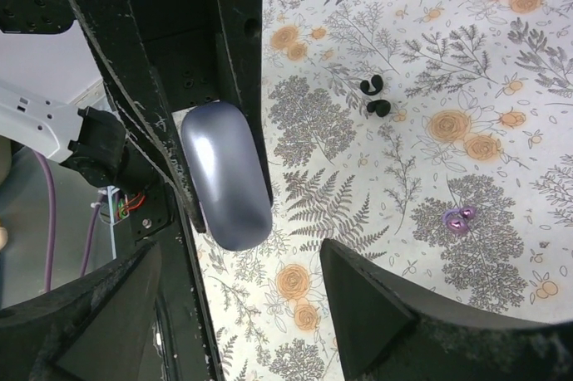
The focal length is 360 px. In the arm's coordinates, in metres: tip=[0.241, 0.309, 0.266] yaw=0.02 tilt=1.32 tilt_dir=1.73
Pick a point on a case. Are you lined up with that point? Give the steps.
Case: at (225, 174)
Going straight down, the gripper lands at: (240, 247)
Offset right in the image ≈ 0.008 m (as if seen from straight overhead; perspective puts the point's pixel left of the landing spot)
Offset up in the image ≈ 0.019 m
Image right, in the arm's axes = (cos(yaw), sin(yaw)) = (cos(0.02), sin(0.02)) = (1.000, 0.020)
Image up, in the arm's axes = (-sin(yaw), cos(yaw)) = (-0.020, 1.000)
Move = offset right · image right + offset up · image up = 0.008 · (1.000, 0.020) + 0.019 · (-0.020, 1.000) = (0.008, 0.019) m
New position = tip + move = (0.241, 0.309) + (0.008, 0.019) = (0.249, 0.328) m
Length of the move = √(0.008² + 0.019²) = 0.021 m
Lined up (within 0.02 m)? 0.021 ≥ 0.02, so no
